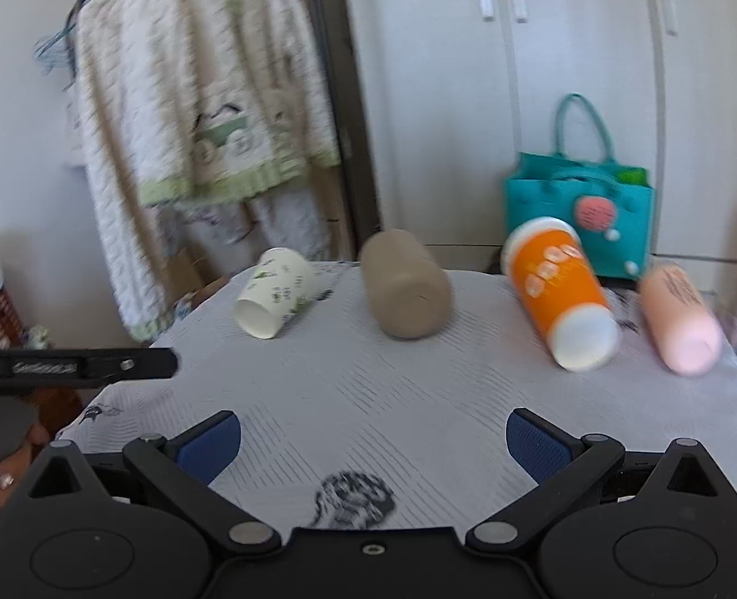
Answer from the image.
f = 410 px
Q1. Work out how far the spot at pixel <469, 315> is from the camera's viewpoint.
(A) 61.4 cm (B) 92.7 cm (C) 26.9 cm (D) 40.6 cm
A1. D

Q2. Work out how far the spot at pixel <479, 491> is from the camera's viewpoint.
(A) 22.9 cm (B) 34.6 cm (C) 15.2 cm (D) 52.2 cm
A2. A

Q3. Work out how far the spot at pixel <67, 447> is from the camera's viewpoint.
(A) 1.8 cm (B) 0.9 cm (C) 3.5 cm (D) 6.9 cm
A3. D

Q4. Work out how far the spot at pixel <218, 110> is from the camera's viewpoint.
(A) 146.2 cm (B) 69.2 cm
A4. B

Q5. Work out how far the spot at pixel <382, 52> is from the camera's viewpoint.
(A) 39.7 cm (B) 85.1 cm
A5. B

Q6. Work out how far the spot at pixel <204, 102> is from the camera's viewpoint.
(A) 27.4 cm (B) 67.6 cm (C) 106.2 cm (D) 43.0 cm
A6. B

